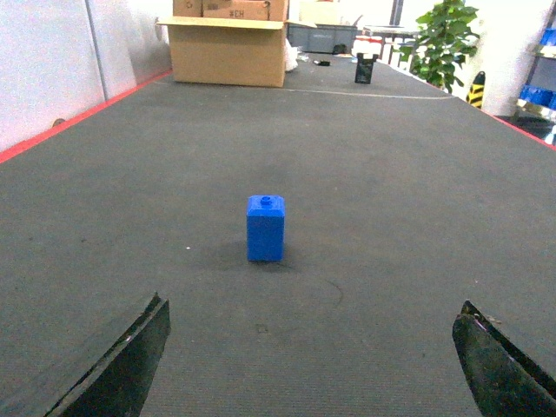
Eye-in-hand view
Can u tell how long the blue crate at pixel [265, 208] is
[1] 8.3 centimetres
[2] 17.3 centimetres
1
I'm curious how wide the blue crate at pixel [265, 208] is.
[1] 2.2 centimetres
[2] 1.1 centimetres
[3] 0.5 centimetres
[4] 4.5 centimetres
4
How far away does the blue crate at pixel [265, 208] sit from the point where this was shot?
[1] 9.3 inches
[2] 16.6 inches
2
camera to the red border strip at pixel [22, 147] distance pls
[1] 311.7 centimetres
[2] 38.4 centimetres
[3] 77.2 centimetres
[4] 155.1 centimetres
3
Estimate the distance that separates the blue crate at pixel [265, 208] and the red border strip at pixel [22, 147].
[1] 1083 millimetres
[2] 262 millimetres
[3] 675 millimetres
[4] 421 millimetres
3
